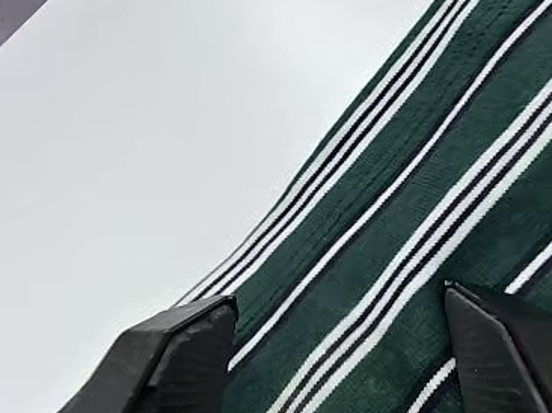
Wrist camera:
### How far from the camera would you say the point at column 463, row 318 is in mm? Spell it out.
eighty-three millimetres

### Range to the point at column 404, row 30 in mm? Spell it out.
one hundred fifty millimetres

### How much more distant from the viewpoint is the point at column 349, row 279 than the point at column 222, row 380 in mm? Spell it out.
twenty-five millimetres

